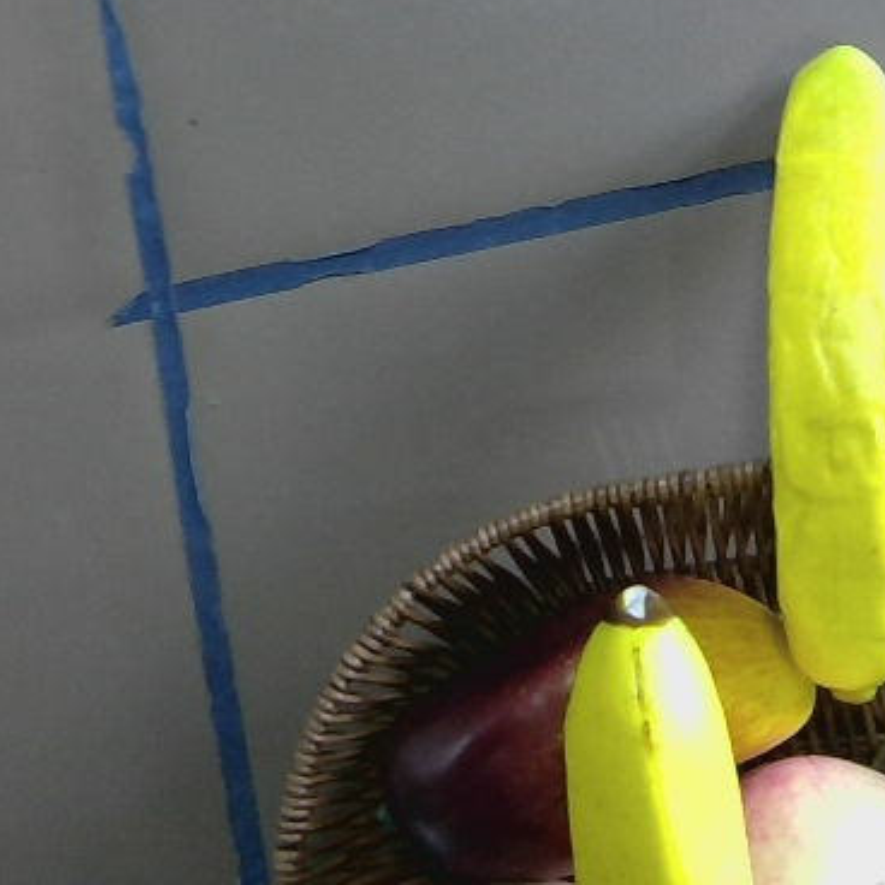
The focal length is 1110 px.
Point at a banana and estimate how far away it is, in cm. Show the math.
Location: (657, 814)
Endpoints: (566, 747), (727, 731)
Span in pixels = √((727 − 566)² + (747 − 731)²) = 162 px
Physical span ≈ 3.8 cm
Distance = focal length × physical span / span in pixels = 1110 × 3.8 / 162 = 26.0 cm
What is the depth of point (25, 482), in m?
0.38
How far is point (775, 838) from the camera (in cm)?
27.7
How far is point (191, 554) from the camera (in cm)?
36.8
